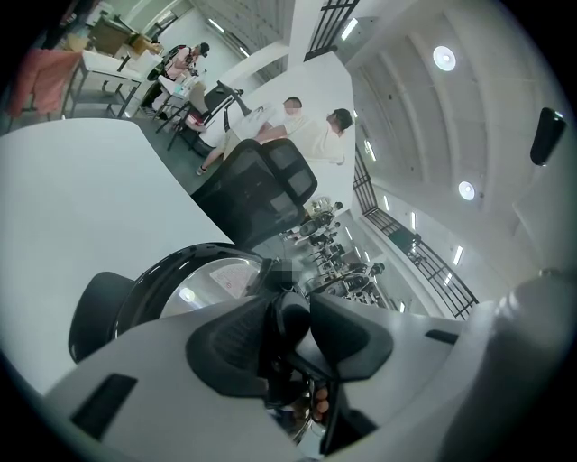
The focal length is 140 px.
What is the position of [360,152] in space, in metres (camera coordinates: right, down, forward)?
(3.259, -3.349, 5.245)

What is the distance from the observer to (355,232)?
18.494 feet

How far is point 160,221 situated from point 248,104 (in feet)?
12.99

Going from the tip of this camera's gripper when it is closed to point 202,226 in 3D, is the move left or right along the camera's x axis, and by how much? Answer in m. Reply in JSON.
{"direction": "left", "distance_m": 0.297}

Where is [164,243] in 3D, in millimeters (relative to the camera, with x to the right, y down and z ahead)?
(-317, 40, 281)

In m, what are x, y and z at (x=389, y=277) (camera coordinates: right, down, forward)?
(3.913, 1.927, 4.372)

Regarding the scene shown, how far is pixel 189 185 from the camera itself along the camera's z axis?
1.60 metres

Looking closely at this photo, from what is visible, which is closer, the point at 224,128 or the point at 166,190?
the point at 166,190

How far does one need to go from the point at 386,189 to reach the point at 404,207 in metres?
1.22

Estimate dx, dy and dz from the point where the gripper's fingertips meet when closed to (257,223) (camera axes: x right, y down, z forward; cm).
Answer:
(-18.4, -7.8, 67.7)

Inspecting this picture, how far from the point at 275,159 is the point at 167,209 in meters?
0.56

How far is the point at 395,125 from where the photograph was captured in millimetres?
4084

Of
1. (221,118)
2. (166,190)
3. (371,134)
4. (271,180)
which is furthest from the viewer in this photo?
(371,134)

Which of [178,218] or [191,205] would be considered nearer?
[178,218]

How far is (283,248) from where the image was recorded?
11.966 ft

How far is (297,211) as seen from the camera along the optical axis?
80.5cm

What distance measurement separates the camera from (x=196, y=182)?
1732 millimetres

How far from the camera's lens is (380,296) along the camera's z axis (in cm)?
398.2

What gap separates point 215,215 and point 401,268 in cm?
586.4

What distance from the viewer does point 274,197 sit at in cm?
75.7

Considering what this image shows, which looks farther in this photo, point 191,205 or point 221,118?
point 221,118

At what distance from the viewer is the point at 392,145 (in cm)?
459.4

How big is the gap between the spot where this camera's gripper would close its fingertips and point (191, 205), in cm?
46.2

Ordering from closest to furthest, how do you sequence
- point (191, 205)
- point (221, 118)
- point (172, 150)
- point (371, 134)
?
1. point (191, 205)
2. point (172, 150)
3. point (221, 118)
4. point (371, 134)

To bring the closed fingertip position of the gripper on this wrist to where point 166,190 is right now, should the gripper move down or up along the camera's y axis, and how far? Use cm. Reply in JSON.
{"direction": "up", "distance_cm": 16.7}

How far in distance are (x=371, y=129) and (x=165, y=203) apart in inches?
291.64

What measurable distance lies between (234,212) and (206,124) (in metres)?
2.06
